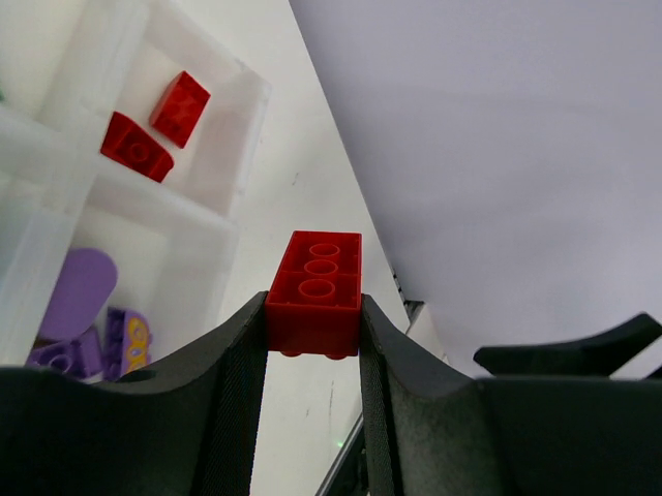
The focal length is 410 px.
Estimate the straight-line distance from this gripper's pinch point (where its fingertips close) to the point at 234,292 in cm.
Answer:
27.7

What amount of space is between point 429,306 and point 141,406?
706 mm

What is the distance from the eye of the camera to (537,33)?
0.412 m

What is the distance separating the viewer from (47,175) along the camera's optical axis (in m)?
0.213

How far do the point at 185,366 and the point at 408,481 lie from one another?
47 millimetres

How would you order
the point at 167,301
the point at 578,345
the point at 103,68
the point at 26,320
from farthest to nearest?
the point at 167,301 → the point at 578,345 → the point at 103,68 → the point at 26,320

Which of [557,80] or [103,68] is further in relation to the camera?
[557,80]

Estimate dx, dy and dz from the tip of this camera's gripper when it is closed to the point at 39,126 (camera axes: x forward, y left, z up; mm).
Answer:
(65, 150, 84)

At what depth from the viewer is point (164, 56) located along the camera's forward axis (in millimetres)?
357

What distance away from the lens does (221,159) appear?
1.125 ft

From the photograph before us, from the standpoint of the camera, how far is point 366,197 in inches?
25.27

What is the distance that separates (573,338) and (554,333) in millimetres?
26

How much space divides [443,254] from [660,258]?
269 mm

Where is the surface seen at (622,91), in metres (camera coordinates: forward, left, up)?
(0.407, -0.298, 0.162)

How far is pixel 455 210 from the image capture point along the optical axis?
1.899ft

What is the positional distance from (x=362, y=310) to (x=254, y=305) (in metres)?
0.034

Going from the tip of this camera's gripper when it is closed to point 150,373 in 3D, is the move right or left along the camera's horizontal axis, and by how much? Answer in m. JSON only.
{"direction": "left", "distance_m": 0.028}

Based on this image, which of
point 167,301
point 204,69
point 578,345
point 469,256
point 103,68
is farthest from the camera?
point 469,256

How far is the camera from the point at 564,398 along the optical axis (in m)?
0.033

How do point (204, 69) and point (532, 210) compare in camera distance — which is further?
point (532, 210)

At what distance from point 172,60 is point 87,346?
25.4cm

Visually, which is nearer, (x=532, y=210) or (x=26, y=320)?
(x=26, y=320)

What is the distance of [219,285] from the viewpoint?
29.8 cm

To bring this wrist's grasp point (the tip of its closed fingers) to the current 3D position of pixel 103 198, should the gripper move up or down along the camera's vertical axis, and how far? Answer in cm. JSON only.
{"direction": "up", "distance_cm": 4.9}

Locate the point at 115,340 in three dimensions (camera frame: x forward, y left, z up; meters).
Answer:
(0.295, 0.157, -0.066)

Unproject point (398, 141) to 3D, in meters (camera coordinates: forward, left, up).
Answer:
(0.557, -0.095, 0.151)

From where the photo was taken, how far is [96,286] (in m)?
0.270
